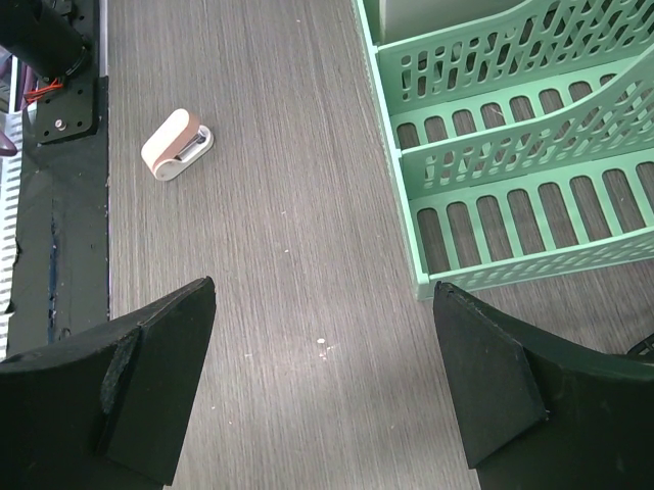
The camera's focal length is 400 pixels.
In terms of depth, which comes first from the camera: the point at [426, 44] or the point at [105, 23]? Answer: point at [426, 44]
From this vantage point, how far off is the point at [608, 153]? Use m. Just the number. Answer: 0.297
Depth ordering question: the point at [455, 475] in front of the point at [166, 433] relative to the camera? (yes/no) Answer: No
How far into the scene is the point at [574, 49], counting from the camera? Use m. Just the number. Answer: 0.300
